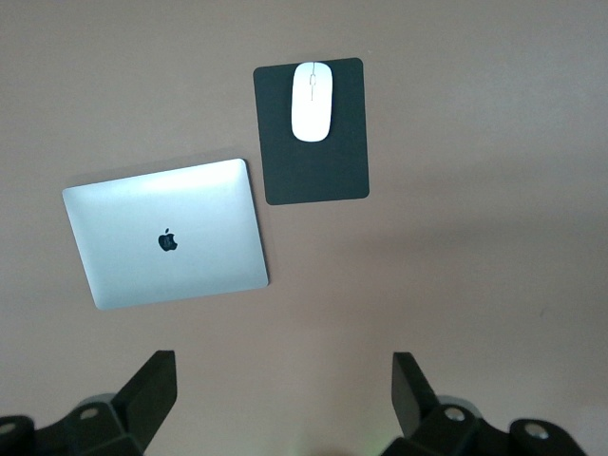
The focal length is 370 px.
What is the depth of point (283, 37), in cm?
54.3
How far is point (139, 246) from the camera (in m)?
0.604
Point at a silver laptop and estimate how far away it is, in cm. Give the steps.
Pixel: (167, 235)
Endpoints: (80, 252), (257, 221)
Apparent span = √((257 - 80)² + (252 - 221)²) = 180 px
Physical span ≈ 30.4 cm
Depth = focal length × physical span / apparent span = 370 × 30.4 / 180 = 62.5 cm
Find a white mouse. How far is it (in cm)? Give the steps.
Pixel: (313, 81)
Endpoints: (312, 62), (312, 142)
Apparent span = 142 - 62 = 80 px
Physical span ≈ 11.1 cm
Depth = focal length × physical span / apparent span = 370 × 11.1 / 80 = 51.3 cm
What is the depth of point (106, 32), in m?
0.548
